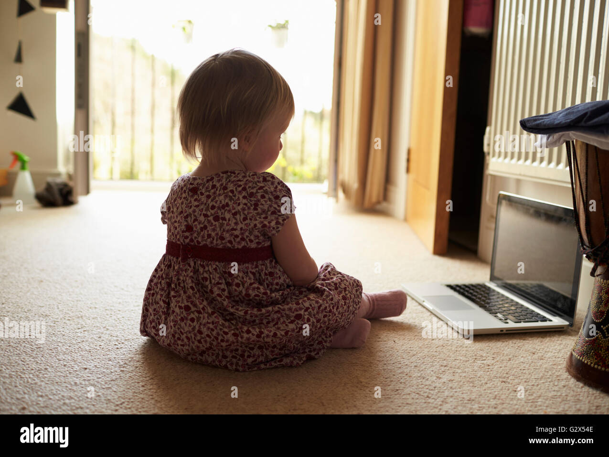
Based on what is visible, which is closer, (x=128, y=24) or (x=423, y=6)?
(x=423, y=6)

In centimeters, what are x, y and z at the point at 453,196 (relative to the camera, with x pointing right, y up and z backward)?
(70, 15, -256)

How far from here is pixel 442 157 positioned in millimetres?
1896

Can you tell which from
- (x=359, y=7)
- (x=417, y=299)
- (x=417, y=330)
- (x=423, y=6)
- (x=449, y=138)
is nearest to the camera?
(x=417, y=330)

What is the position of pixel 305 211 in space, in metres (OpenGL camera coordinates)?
(0.01, 0.09, -2.91)

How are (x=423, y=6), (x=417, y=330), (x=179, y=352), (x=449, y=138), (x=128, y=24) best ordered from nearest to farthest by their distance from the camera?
1. (x=179, y=352)
2. (x=417, y=330)
3. (x=449, y=138)
4. (x=423, y=6)
5. (x=128, y=24)

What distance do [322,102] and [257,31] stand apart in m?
0.68

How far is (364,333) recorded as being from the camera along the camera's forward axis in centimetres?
108

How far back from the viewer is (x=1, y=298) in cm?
132

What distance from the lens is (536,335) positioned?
116 cm

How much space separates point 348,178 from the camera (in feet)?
9.69

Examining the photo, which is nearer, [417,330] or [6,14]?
[417,330]

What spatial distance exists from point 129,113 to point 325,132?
4.83ft

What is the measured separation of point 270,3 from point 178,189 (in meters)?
3.04

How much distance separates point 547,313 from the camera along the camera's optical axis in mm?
1248

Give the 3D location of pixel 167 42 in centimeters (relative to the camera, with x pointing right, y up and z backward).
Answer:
(-97, 132, -387)

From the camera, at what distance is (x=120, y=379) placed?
907mm

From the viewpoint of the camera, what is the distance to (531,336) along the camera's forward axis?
1155 millimetres

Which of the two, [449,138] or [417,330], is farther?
[449,138]

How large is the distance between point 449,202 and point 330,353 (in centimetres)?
104

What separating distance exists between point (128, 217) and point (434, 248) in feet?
4.73

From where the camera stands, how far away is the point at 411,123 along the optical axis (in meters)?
2.61

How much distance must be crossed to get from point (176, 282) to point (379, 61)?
2149 mm
